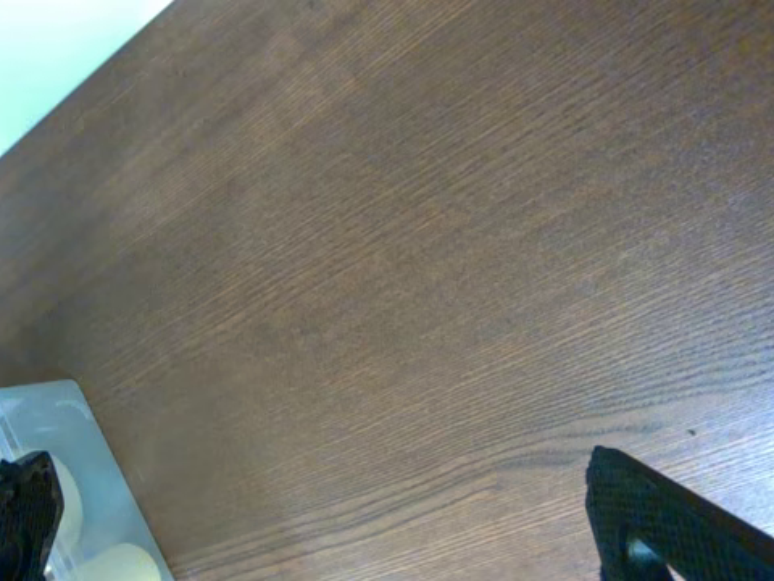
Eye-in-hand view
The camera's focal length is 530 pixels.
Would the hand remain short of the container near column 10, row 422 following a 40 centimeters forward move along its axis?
no

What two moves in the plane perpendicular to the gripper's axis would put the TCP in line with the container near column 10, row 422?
left 21.2 centimeters / down 16.5 centimeters

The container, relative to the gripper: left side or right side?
left

